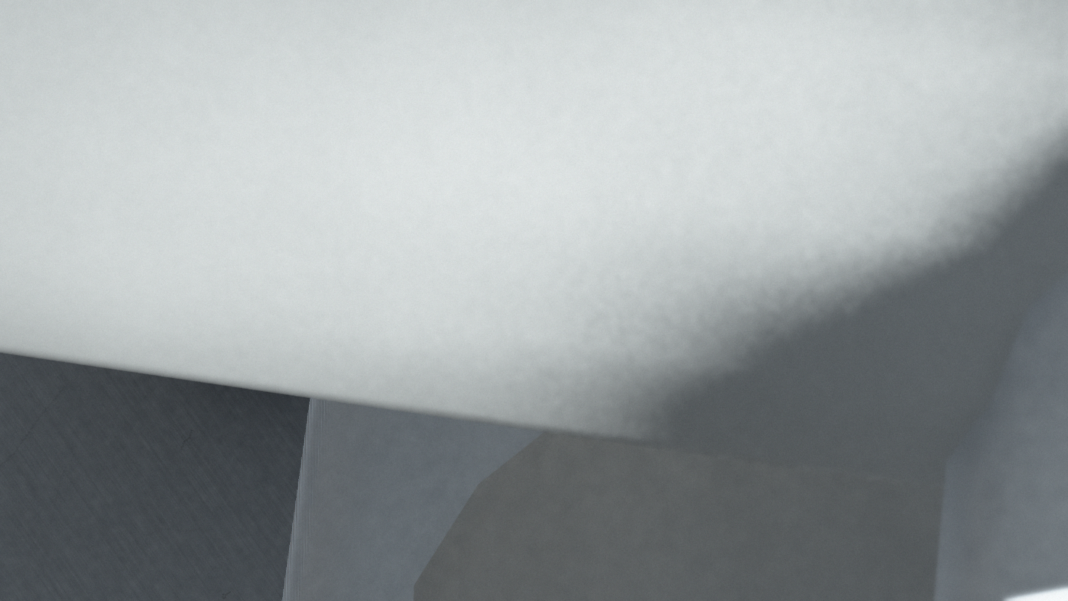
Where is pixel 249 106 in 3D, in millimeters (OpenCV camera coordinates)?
(-25, -17, 373)

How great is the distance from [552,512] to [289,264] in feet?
0.54

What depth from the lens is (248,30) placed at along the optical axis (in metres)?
0.37

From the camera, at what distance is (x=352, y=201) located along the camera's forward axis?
375 millimetres

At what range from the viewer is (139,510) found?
30.46 inches

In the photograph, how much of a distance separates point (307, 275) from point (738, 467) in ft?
0.34

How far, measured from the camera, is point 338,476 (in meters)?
0.62

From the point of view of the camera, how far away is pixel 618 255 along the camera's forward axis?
373 millimetres

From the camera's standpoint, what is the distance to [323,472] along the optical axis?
62.2 centimetres

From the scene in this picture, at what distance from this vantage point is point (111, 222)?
0.38 meters

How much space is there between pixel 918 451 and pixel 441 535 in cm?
22.2

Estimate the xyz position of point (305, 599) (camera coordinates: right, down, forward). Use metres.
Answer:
(-0.033, 0.043, 0.616)

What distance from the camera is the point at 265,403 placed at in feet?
2.56

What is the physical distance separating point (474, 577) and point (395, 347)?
188 millimetres

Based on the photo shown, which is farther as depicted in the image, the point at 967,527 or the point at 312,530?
the point at 312,530

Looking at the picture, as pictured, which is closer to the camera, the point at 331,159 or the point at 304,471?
the point at 331,159

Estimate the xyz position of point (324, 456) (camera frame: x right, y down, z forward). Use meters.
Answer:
(-0.031, 0.023, 0.623)

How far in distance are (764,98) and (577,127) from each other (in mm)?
17

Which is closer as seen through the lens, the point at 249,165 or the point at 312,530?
the point at 249,165

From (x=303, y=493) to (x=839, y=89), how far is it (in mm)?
281

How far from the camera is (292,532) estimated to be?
640mm
